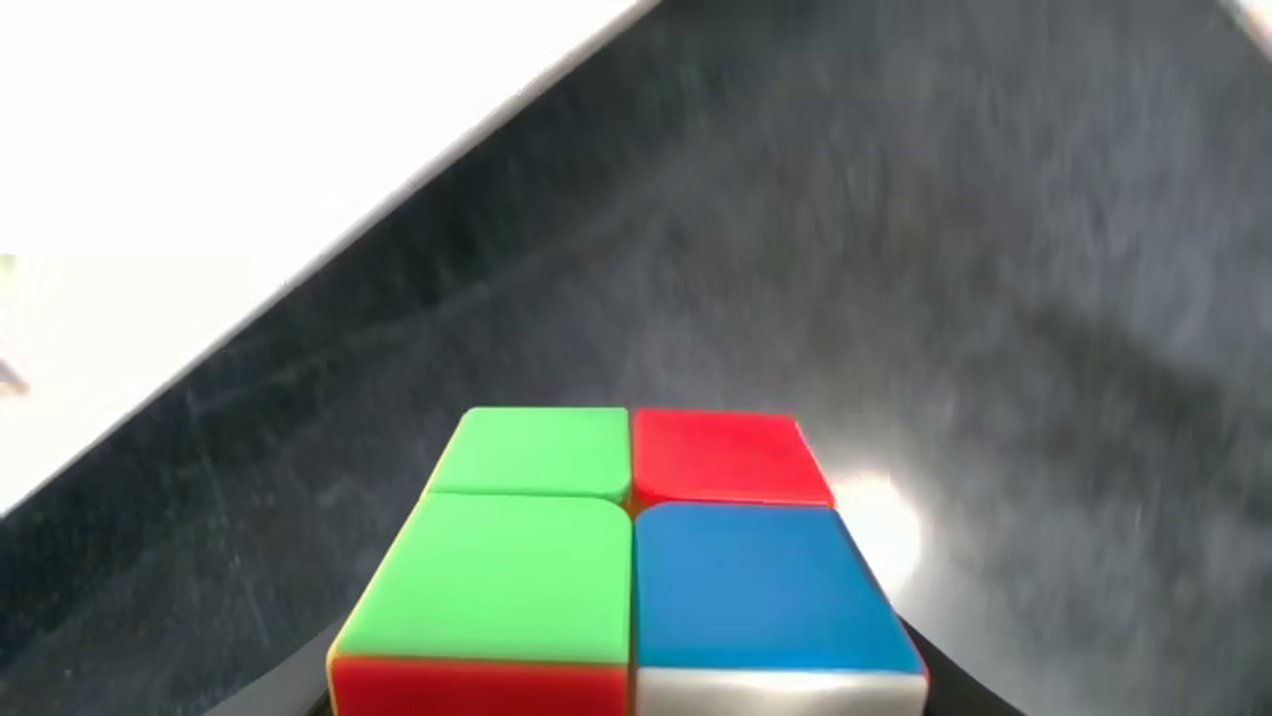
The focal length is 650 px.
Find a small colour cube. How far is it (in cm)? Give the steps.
Position in the image: (712, 456)
Endpoints: (633, 457), (813, 457)
Apparent size = 813 - 633 = 180 px
True size: about 2.8 cm
Depth = focal length * true size / apparent size = 650 * 2.8 / 180 = 10.1 cm
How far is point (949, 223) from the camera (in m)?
0.306
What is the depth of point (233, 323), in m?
0.228
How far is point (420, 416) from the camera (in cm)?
31.0
